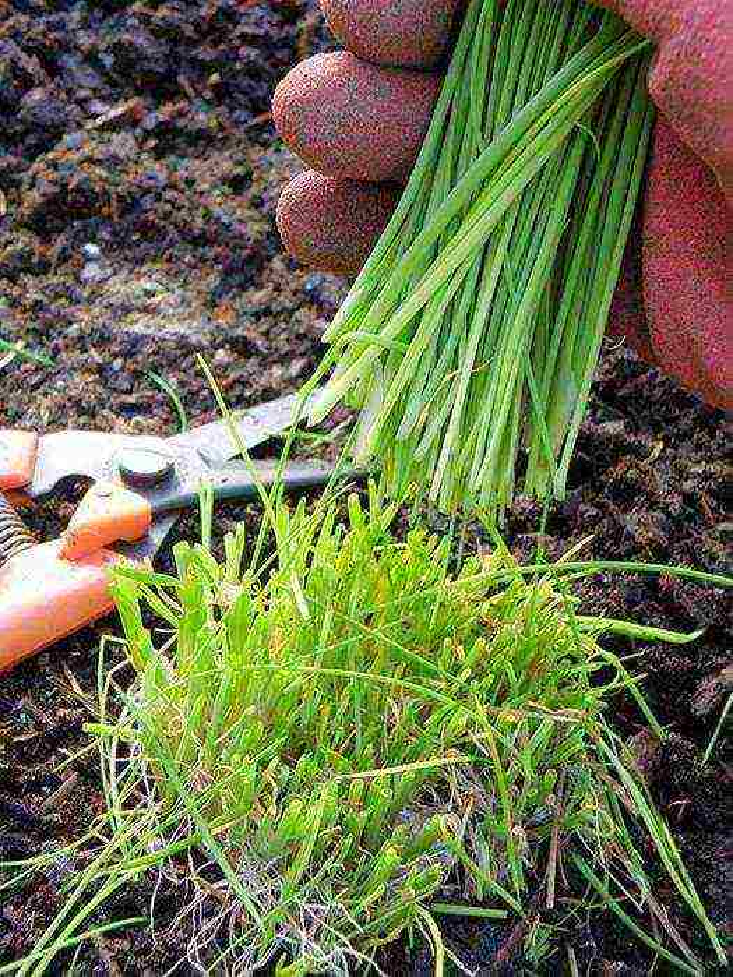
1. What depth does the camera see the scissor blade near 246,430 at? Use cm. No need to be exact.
I'd say 55 centimetres.
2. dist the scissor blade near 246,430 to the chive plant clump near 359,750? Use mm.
Approximately 133 millimetres.
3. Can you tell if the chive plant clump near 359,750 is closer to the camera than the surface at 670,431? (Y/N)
Y
